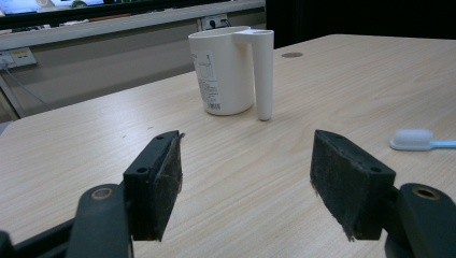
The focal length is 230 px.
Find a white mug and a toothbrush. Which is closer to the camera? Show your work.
White mug: at (231, 51), depth ≈ 25.4 cm
Toothbrush: at (412, 139), depth ≈ 19.9 cm
Compare the depths: 19.9 < 25.4
Closer: toothbrush
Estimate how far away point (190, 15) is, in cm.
154.8
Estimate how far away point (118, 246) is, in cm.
4.9
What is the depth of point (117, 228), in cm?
5.3
